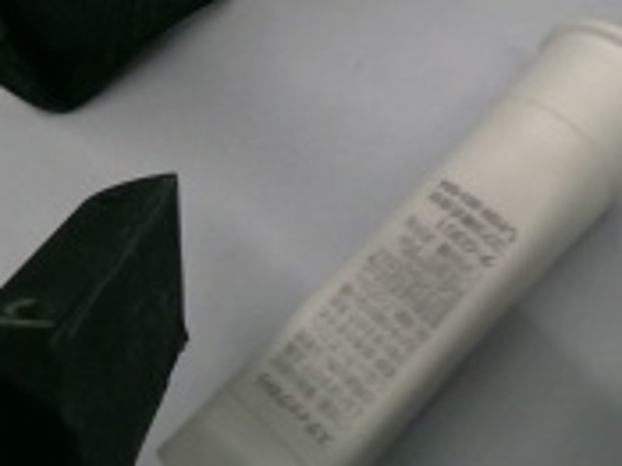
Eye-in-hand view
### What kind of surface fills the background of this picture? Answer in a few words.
A plain, pale grey surface

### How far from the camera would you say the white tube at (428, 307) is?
Roughly 100 millimeters.

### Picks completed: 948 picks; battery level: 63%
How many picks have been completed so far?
948 picks

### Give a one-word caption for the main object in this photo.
Tube

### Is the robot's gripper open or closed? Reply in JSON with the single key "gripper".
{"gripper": "open"}

